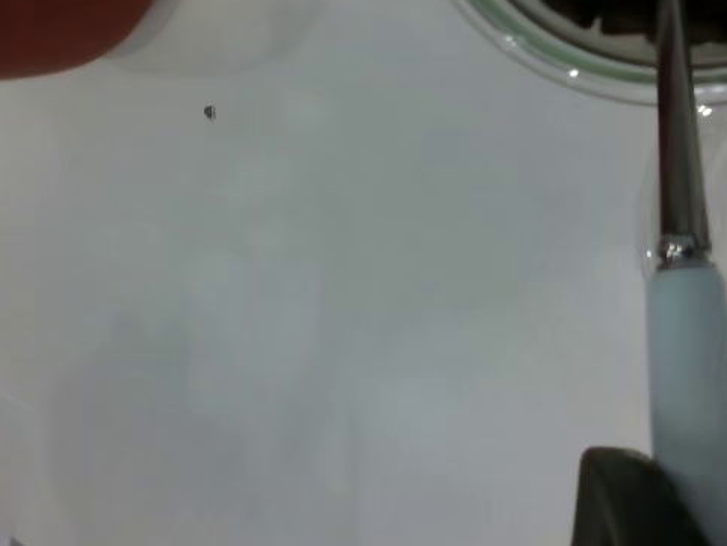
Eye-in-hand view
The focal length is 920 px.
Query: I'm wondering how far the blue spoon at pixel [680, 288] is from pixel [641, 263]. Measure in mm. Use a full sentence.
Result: Measured in 3D, the distance from pixel [641, 263] to the blue spoon at pixel [680, 288] is 116 mm.
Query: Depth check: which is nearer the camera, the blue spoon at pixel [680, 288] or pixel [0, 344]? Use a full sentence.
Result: From the camera's viewpoint, the closer of the blue spoon at pixel [680, 288] and pixel [0, 344] is the blue spoon at pixel [680, 288].
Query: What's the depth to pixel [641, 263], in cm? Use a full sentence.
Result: Looking through the camera, pixel [641, 263] is about 22.3 cm away.
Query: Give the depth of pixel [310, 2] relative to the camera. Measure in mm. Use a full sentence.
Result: Pixel [310, 2] appears at a camera distance of 246 mm.
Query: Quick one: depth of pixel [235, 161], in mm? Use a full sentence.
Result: Looking through the camera, pixel [235, 161] is about 279 mm away.
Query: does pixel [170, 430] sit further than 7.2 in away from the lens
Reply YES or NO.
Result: YES.
